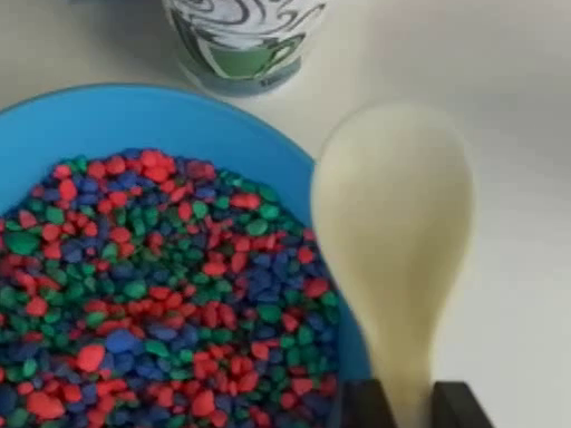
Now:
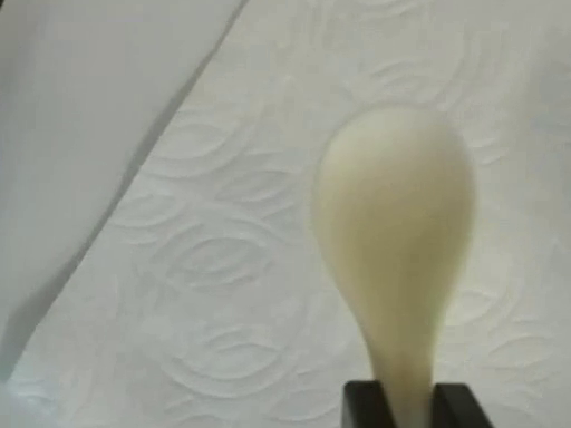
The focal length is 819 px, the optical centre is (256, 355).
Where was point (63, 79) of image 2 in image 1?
out of view
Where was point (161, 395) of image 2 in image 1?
out of view
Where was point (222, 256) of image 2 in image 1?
out of view
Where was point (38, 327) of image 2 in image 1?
out of view
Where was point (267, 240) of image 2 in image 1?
out of view
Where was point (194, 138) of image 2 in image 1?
out of view
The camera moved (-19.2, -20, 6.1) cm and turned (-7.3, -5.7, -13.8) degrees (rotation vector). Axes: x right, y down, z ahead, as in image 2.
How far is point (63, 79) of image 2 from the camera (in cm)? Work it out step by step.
Same point in image 1: out of view, so can't triangulate
Estimated depth ≈ 26.7 cm
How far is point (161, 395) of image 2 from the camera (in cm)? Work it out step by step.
Same point in image 1: out of view, so can't triangulate
Estimated depth ≈ 26.5 cm
